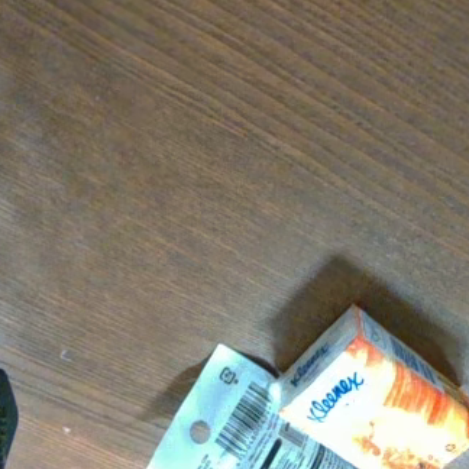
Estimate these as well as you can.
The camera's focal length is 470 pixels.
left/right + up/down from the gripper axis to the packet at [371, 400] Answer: It's 5.0 cm to the right and 7.4 cm down.
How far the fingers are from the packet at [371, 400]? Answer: 11.2 cm in a straight line.
